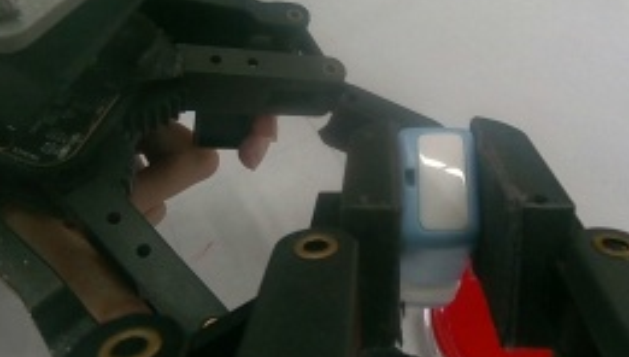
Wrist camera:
Taking depth into account, the point at (169, 186) and the small blue-and-white block near (437, 196) are 12.9 centimetres apart.
Taking depth into account, the point at (263, 242) and the point at (461, 348) are 11.0 centimetres apart.
Taking depth into account, the point at (473, 3) and the point at (287, 191) are 20.0 centimetres apart.
Taking depth into account, the point at (85, 290) and the point at (266, 218) are 14.9 centimetres apart.
The small blue-and-white block near (437, 196) lies at roughly 8.8 centimetres from the camera.
The distance between the lens and the point at (169, 186) is 19.5 centimetres.
Of the point at (266, 218) and the point at (461, 348), the one sitting further away is the point at (266, 218).
The point at (287, 191) lies at roughly 27.8 centimetres from the camera.
